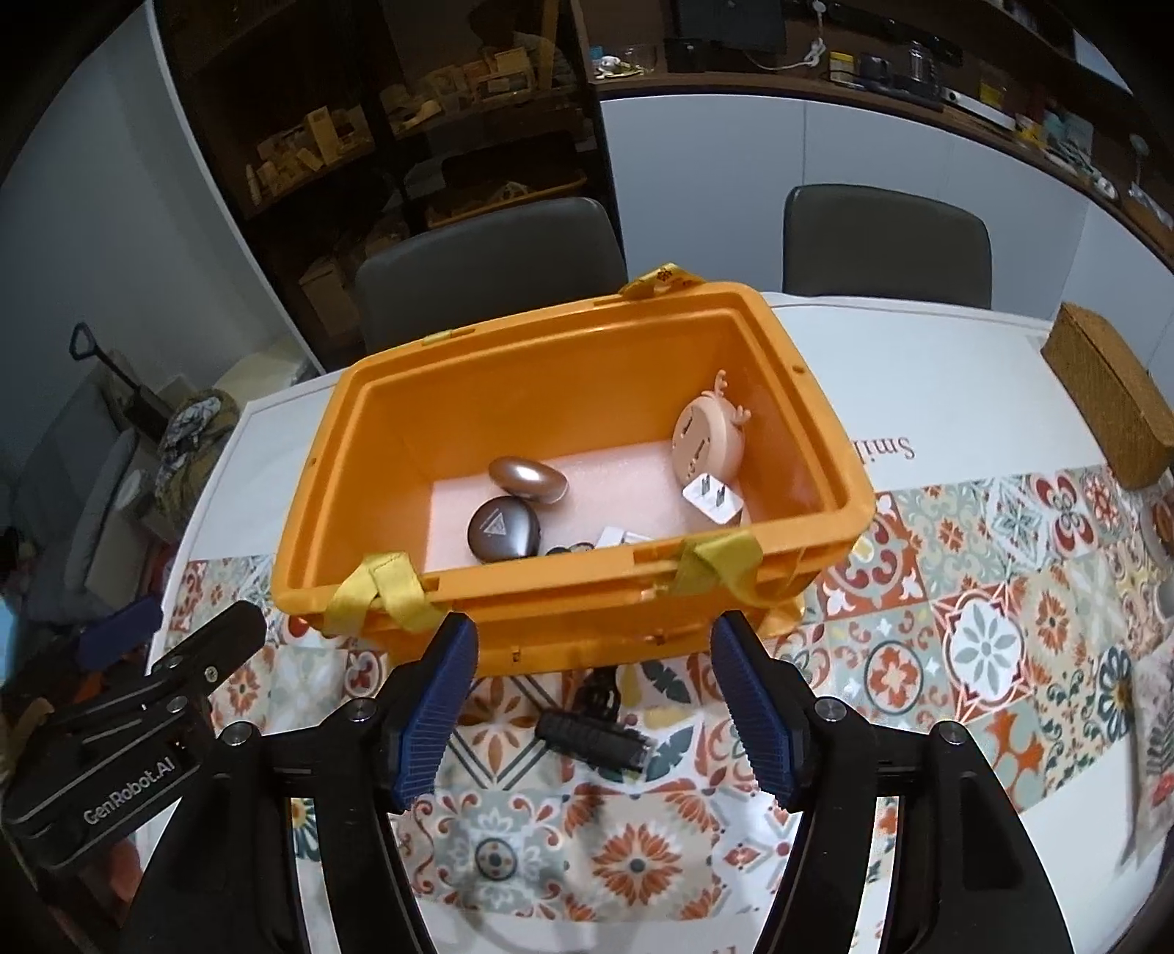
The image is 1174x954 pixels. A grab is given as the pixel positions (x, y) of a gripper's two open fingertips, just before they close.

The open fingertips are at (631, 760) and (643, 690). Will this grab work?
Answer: No

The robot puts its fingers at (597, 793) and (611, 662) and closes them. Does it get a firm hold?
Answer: No

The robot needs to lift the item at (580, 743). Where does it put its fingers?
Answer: [[587, 695], [649, 787]]

